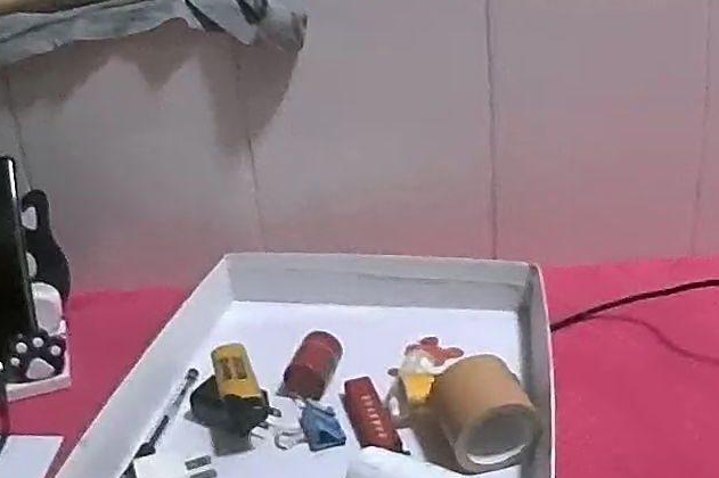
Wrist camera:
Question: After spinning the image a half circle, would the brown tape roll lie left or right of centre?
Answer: Left.

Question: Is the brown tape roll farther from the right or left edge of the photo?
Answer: Left.

